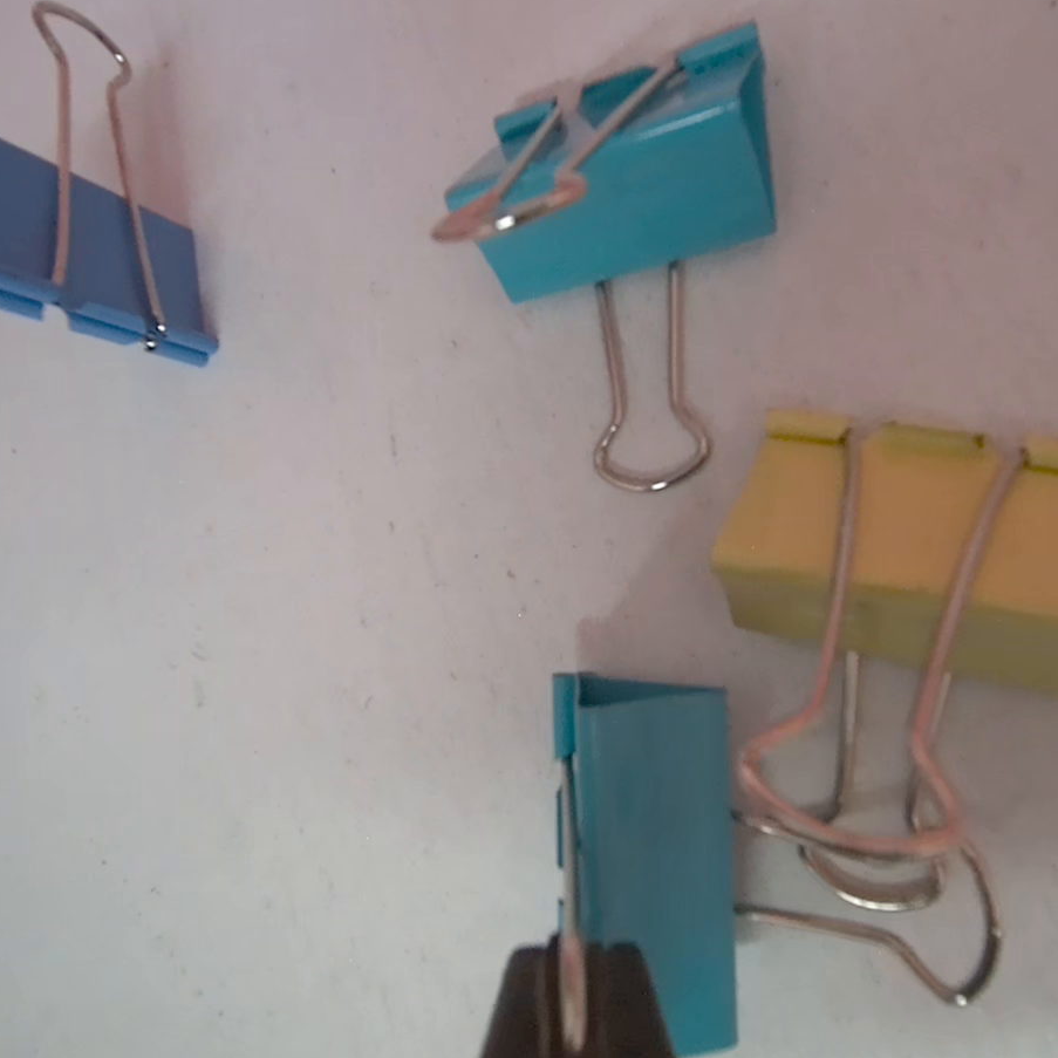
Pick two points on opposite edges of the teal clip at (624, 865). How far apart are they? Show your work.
Real span ≈ 2.7 cm
Edges: (561, 868), (733, 861)
Apparent span = √((733 - 561)² + (868 - 861)²) = 172 px
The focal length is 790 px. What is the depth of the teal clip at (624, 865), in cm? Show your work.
Depth = focal length × real span / apparent span = 790 × 2.7 / 172 = 12.4 cm
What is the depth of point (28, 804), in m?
0.205
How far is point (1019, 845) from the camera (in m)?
0.115
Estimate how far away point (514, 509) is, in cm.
15.1
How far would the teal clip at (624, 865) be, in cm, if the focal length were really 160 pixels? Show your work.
Depth = focal length × real span / apparent span = 160 × 2.7 / 172 = 2.5 cm
